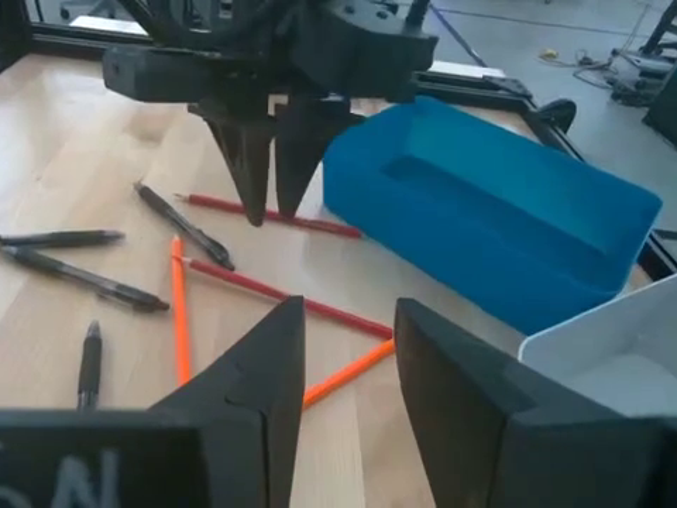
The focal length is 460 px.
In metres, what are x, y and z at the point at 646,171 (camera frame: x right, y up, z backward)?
(1.723, 0.463, -2.697)

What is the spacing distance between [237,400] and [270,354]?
0.016 meters

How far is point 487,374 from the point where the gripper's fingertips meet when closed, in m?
0.044

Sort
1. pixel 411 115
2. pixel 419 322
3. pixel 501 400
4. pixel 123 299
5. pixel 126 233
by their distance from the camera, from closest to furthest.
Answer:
pixel 501 400 < pixel 419 322 < pixel 123 299 < pixel 126 233 < pixel 411 115

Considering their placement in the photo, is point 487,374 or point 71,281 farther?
point 71,281

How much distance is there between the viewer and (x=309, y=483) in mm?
248

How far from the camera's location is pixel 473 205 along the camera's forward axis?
48.9 centimetres

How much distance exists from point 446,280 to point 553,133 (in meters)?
0.350

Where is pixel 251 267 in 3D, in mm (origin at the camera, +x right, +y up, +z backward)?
(-70, -11, -364)

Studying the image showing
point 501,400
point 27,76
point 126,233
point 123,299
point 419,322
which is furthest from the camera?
point 27,76

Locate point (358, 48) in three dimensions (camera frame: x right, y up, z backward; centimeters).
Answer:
(0.8, 8.8, -19.7)

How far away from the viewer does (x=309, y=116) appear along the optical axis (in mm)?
264

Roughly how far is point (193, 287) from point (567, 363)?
10.30 inches

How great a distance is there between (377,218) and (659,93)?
367.2 cm

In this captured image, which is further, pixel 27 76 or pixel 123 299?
pixel 27 76

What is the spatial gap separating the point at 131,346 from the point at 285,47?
0.676ft

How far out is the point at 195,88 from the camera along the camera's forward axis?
0.205 meters

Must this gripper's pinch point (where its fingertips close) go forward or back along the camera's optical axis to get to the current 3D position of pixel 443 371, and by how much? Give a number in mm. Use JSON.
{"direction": "back", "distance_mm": 30}

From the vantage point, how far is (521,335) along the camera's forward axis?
365 mm

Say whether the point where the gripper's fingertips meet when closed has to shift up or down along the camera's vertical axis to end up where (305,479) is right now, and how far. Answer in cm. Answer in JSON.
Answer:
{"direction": "down", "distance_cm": 10.5}

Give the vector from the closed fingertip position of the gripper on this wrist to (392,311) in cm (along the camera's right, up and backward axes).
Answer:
(4.0, -2.6, -24.9)

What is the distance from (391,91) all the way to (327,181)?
204 millimetres

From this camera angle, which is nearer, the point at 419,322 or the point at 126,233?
the point at 419,322

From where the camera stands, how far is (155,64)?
19.2 cm

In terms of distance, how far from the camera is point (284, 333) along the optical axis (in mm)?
83

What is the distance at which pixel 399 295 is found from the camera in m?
0.373

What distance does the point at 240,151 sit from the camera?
25.7cm
